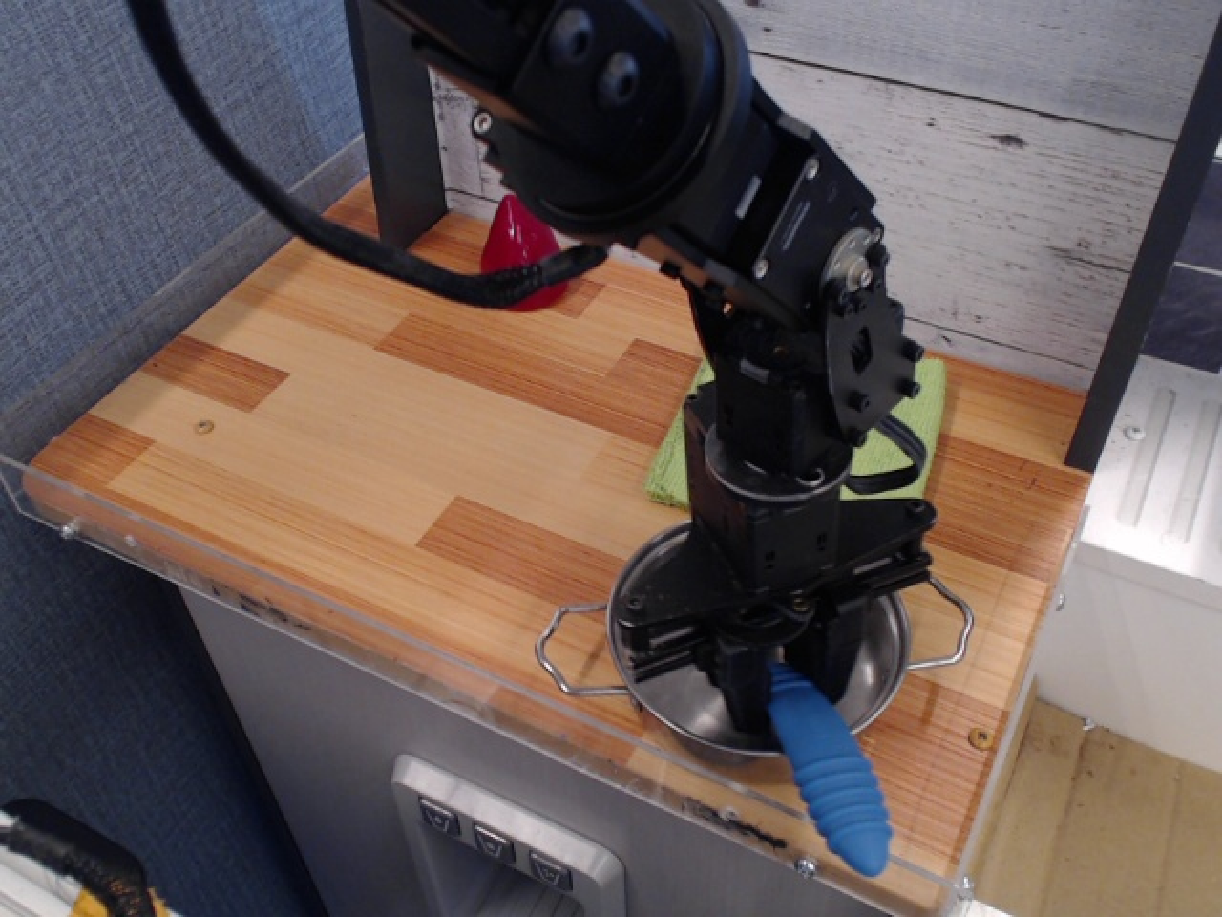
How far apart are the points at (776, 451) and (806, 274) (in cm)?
6.2
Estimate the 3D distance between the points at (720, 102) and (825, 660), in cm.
21.7
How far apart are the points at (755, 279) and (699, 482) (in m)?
0.12
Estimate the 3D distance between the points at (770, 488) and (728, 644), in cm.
6.1
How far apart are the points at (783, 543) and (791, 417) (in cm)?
4.9
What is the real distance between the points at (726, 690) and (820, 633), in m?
0.04
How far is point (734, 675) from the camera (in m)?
0.35
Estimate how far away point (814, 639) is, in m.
0.37
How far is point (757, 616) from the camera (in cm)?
35.2
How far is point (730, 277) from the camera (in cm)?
23.2
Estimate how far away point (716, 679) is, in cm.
35.3
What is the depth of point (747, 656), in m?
0.34
